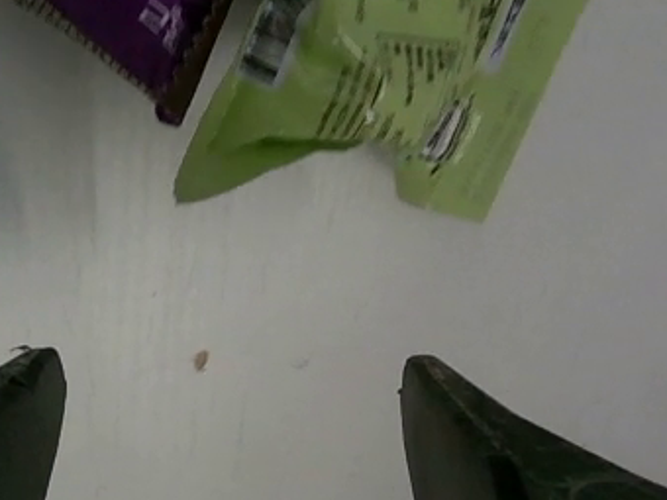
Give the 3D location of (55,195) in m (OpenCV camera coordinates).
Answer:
(-0.061, -0.012, 0.163)

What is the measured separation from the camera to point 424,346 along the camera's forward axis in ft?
0.761

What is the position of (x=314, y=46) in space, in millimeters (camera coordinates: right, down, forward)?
(-3, -35, 133)

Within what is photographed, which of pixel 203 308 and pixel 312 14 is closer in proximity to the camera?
pixel 312 14

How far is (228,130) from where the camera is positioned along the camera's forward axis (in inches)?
5.37

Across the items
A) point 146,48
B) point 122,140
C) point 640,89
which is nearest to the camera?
point 146,48

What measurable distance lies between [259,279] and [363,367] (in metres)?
0.050

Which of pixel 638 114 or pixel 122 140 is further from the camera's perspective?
pixel 638 114

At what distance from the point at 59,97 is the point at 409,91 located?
0.069 m

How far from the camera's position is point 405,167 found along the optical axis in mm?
185

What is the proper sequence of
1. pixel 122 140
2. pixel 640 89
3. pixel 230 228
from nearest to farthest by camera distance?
pixel 122 140 < pixel 230 228 < pixel 640 89

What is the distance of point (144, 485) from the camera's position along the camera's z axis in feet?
0.735

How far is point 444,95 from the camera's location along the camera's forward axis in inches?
6.29

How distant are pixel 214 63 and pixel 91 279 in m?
0.059

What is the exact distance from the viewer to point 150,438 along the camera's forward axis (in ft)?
0.701

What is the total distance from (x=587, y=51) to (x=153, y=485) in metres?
0.168

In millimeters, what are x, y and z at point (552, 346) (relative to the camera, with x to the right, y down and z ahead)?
(69, 31, 254)

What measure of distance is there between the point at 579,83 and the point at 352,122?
0.268 ft

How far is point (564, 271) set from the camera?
235 millimetres

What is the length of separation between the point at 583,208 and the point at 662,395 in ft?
0.350

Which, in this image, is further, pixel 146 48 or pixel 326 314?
pixel 326 314

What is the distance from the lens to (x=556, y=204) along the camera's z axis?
0.218m

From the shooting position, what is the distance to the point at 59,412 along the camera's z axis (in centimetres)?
14.5
